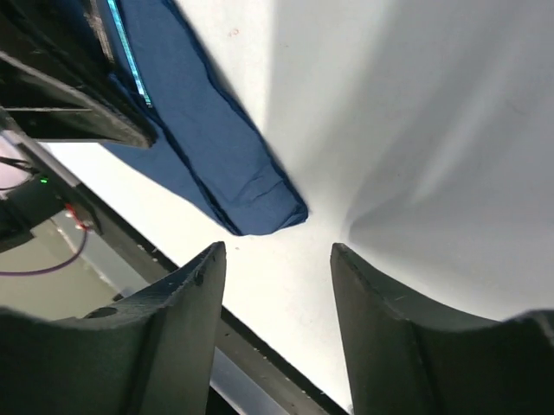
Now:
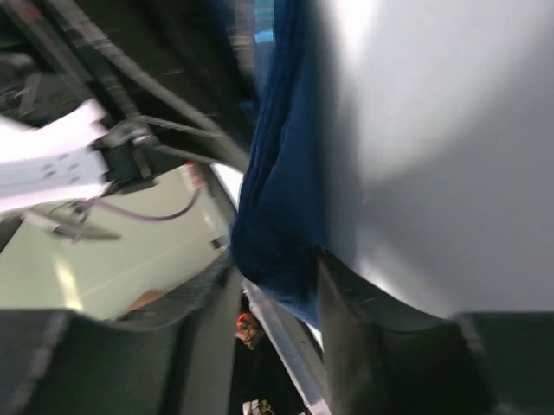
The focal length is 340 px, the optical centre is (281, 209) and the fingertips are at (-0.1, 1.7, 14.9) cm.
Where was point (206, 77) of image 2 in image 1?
[67, 57]
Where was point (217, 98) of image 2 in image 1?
[82, 73]
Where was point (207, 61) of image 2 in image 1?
[65, 44]
